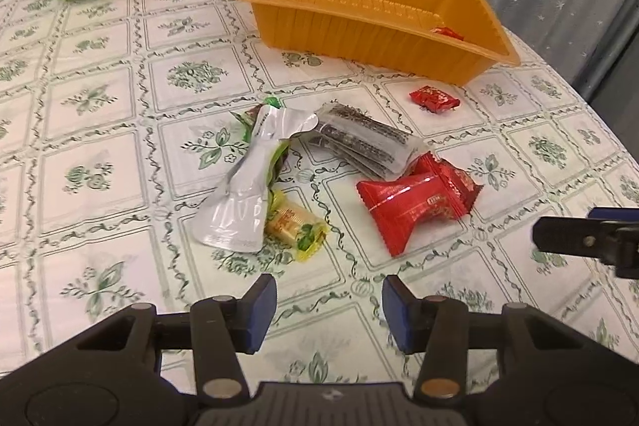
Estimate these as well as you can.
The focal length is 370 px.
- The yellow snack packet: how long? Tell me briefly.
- Looks like 3.9 cm.
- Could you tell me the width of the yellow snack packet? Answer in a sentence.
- My estimate is 2.6 cm.
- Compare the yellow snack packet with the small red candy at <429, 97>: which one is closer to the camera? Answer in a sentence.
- Pretty sure it's the yellow snack packet.
